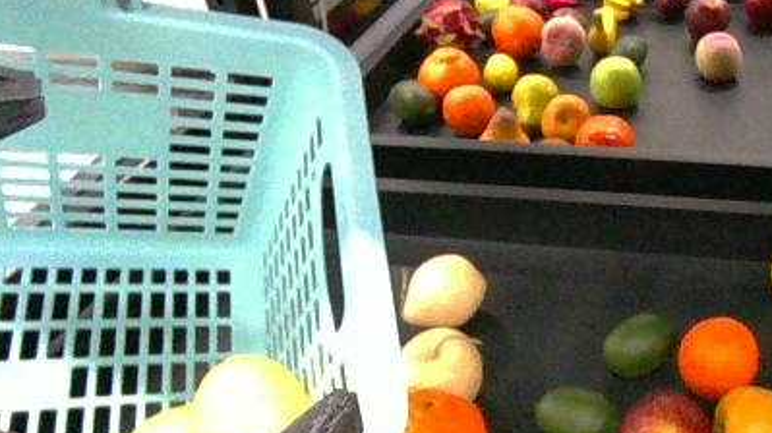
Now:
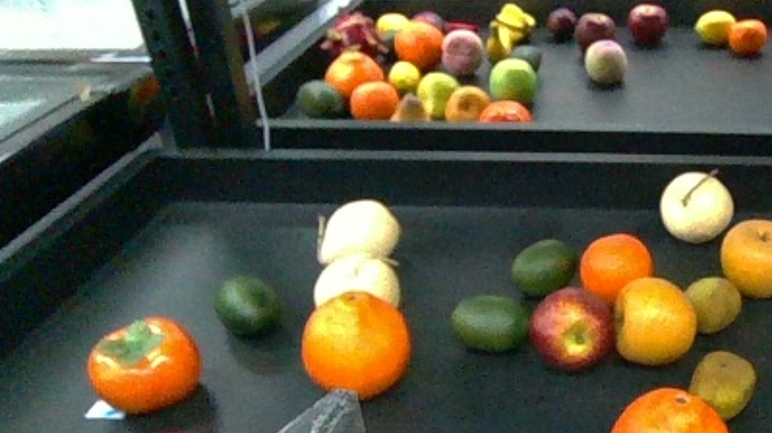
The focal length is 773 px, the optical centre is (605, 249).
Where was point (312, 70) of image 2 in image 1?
[406, 63]
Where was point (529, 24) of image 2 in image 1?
[636, 1]
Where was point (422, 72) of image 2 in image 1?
[520, 67]
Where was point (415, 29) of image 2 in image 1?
[513, 15]
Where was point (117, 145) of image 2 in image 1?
hidden
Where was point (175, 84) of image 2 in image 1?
hidden
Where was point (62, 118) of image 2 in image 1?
hidden
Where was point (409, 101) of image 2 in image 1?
[502, 116]
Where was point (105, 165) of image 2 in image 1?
hidden
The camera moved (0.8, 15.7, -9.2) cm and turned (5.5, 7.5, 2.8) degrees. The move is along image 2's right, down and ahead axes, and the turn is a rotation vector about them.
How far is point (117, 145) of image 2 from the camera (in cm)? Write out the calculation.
Match in image 1: hidden, so can't triangulate
Estimated depth ≈ 109.1 cm
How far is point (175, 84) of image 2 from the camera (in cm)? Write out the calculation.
Match in image 1: hidden, so can't triangulate
Estimated depth ≈ 97.3 cm
